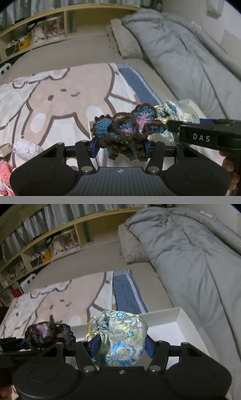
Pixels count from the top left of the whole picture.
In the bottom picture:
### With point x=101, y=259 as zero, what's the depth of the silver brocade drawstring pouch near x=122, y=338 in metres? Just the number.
-0.549

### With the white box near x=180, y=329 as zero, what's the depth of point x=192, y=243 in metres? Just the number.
0.080

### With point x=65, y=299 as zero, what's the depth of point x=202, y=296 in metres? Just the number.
-0.182

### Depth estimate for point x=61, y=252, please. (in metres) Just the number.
0.912

